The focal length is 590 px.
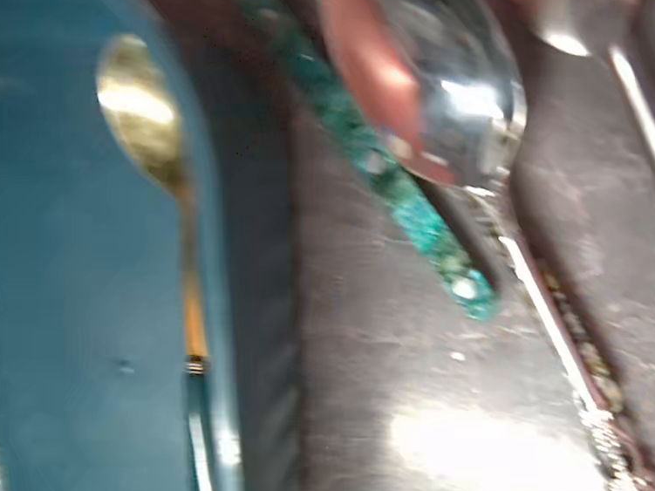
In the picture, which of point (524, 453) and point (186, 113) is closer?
point (186, 113)

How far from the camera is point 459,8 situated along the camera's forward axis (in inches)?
6.03

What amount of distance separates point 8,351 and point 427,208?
0.576 feet

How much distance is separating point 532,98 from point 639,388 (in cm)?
9.5

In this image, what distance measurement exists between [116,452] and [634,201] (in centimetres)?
21.4

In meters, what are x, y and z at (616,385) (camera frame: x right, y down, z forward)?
(0.094, 0.042, 0.174)

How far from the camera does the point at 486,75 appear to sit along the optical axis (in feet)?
0.503

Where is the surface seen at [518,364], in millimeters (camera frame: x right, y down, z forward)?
(65, 37, 191)

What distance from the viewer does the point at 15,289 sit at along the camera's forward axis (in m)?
0.259

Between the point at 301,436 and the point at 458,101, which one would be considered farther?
the point at 301,436

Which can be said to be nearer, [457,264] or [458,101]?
[458,101]

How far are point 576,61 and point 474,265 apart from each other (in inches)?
2.57

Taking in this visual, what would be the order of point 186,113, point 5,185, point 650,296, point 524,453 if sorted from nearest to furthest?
point 186,113 < point 650,296 < point 524,453 < point 5,185

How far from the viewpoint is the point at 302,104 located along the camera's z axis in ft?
0.682

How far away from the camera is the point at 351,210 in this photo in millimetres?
207

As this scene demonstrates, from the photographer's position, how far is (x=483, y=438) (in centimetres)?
20.0

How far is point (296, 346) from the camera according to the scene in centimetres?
21.7

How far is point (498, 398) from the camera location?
196mm

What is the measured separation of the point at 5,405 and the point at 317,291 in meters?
0.139

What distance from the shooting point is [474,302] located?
18.7 cm

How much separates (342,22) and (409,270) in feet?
0.247

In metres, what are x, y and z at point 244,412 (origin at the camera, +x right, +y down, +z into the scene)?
(-0.020, 0.042, 0.163)

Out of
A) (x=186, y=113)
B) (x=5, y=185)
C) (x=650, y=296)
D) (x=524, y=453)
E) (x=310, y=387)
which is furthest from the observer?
(x=5, y=185)
